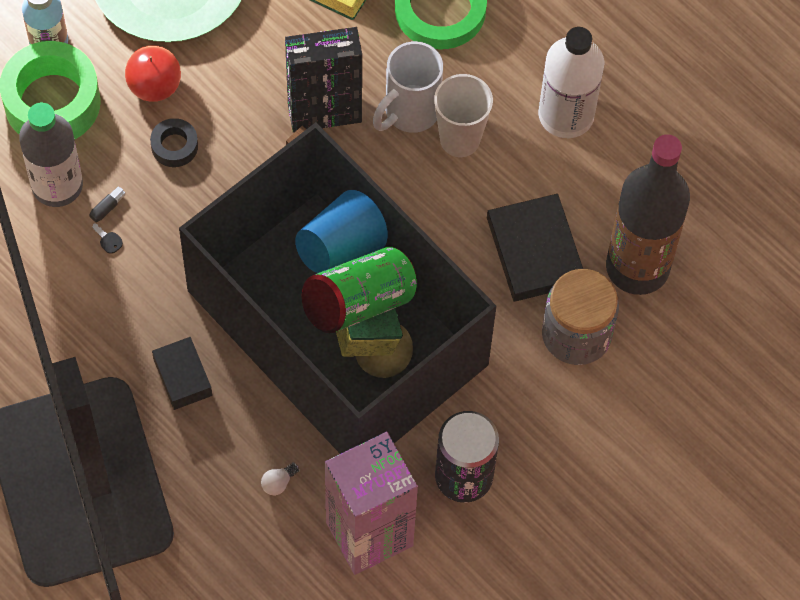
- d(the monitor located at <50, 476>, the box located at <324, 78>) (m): 0.6
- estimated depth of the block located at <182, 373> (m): 2.9
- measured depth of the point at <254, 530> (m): 2.9
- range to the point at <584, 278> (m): 2.9
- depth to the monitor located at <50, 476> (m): 2.9
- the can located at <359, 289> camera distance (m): 2.8
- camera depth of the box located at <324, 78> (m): 2.9
